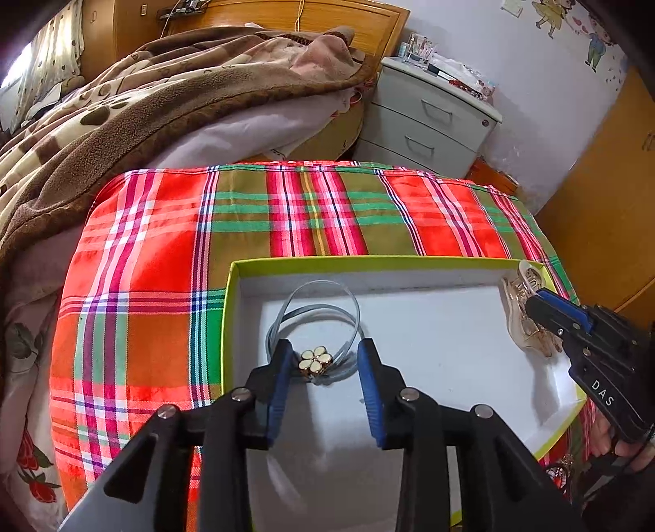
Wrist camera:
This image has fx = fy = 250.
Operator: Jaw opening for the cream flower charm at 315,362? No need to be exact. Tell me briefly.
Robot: In reality, the cream flower charm at 315,362 is 17 millimetres wide.
